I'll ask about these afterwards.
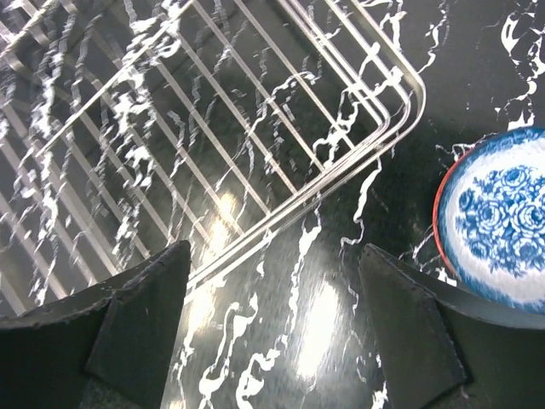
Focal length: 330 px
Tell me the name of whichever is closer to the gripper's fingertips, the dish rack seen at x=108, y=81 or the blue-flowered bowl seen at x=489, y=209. the blue-flowered bowl
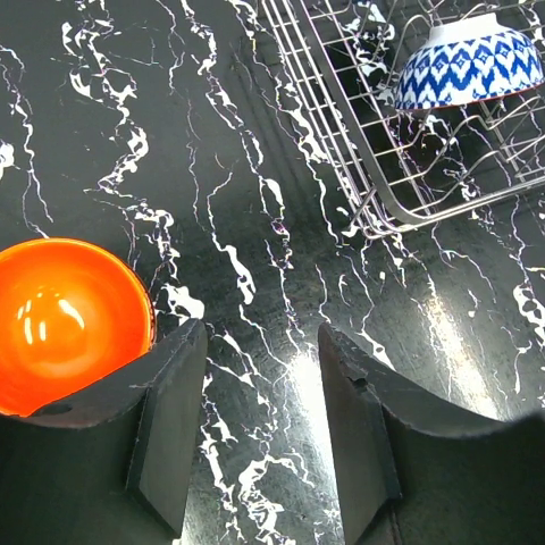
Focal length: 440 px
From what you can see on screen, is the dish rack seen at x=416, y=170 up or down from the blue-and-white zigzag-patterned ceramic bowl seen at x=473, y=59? down
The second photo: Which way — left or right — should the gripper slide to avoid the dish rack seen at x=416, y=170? left
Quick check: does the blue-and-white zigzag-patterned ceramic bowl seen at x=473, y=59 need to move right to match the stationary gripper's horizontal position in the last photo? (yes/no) no
